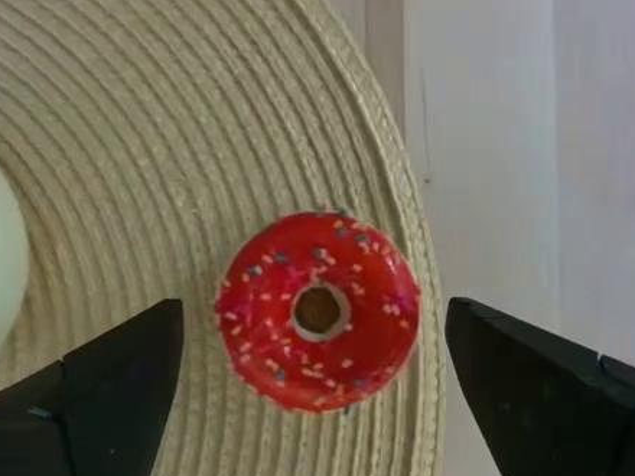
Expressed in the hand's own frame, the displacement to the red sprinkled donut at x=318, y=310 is 0.2cm left, 0.0cm up and 0.6cm forward.
